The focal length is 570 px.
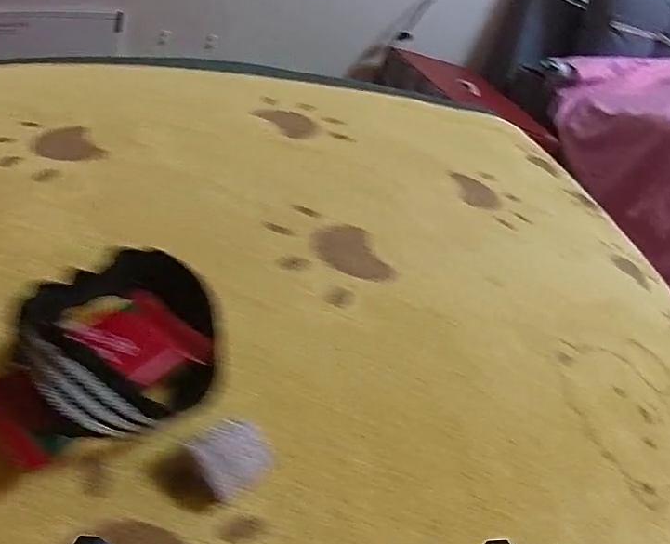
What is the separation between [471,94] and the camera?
4.585 feet

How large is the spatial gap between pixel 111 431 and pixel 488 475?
0.133m

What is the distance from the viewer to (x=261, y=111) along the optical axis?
0.376 m

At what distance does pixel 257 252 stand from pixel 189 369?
97 millimetres

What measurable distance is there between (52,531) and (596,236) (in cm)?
39.5

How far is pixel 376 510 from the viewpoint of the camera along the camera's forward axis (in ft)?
0.558

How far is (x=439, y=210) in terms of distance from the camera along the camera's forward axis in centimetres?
33.8

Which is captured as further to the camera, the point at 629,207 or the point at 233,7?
the point at 233,7

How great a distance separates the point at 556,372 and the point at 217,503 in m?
0.174

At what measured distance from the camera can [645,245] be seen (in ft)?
3.322

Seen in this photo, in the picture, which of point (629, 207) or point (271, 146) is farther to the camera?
point (629, 207)

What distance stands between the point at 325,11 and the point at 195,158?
1444mm

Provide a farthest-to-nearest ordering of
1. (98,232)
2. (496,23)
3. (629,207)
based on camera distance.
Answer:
1. (496,23)
2. (629,207)
3. (98,232)

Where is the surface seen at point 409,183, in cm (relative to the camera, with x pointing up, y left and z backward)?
(5.6, -4.6, -35.4)

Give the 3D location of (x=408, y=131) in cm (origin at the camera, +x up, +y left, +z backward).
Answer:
(10.7, -5.6, -42.4)

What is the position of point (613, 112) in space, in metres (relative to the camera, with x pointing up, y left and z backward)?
(0.417, -0.673, -1.248)

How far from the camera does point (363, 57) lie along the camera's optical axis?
1655mm

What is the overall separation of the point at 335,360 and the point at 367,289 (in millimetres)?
50

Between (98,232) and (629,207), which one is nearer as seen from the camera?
(98,232)

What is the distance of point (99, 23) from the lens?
1.448m

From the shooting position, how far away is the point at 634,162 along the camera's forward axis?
1.125 m

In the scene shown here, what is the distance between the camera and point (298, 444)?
181 mm

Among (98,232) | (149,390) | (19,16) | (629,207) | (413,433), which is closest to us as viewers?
(149,390)
